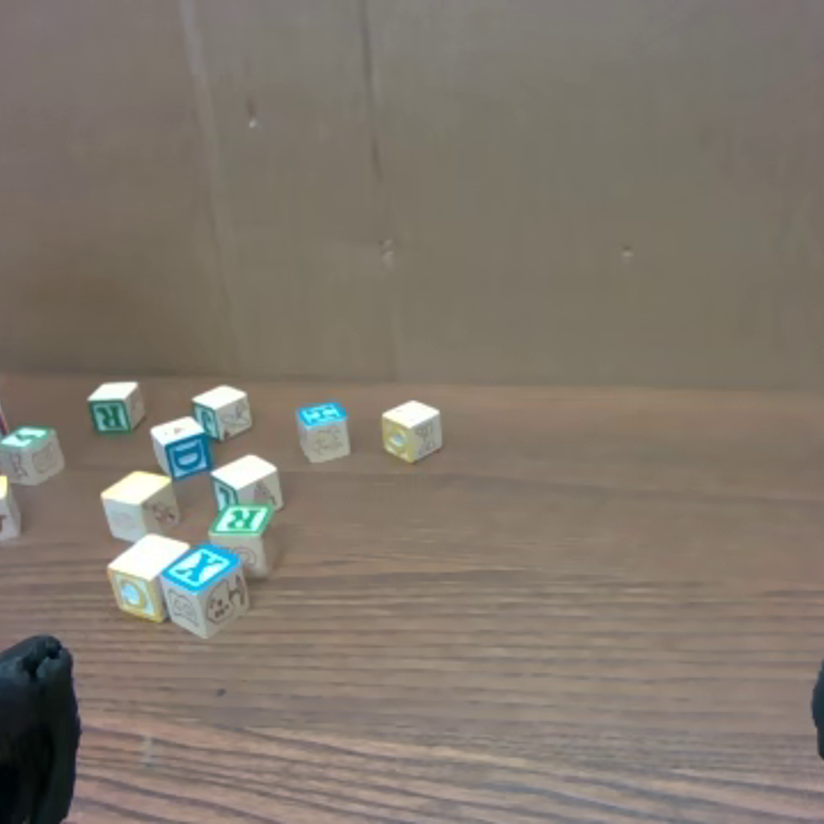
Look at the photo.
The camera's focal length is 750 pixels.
Edge to edge, how wide is the picture-face cube at <207, 596>? Tell me briefly.
Answer: Roughly 42 millimeters.
For my depth test, please say which of the cream picture cube at <140, 504> and the picture-face cube at <207, 596> is the farther object. Tell me briefly.
Answer: Looks like the cream picture cube.
